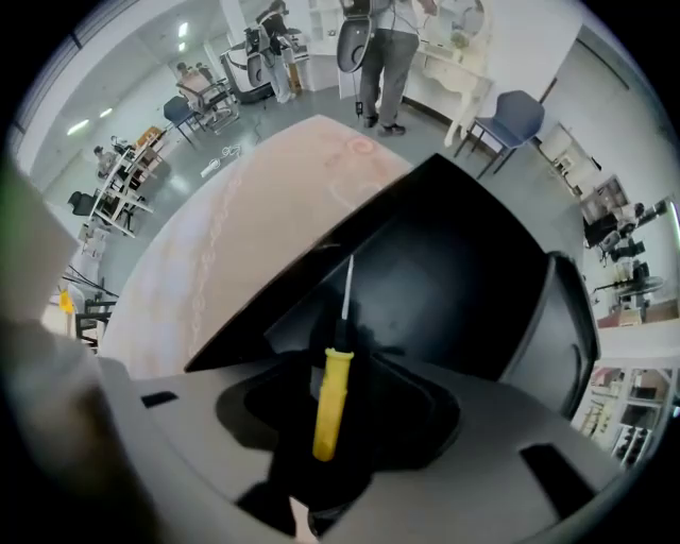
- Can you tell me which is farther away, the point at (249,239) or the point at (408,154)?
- the point at (408,154)
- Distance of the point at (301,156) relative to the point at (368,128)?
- 1.694 m
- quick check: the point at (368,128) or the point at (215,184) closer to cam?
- the point at (215,184)
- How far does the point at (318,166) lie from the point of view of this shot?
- 0.185 m
